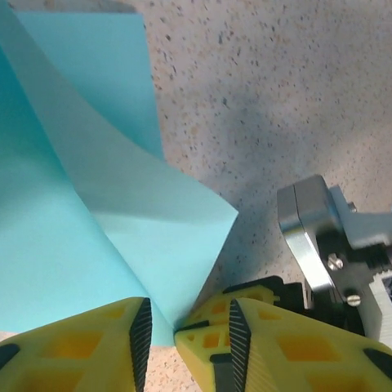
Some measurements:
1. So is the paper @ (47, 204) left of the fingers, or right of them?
left
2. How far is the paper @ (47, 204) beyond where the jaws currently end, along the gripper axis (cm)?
3.8
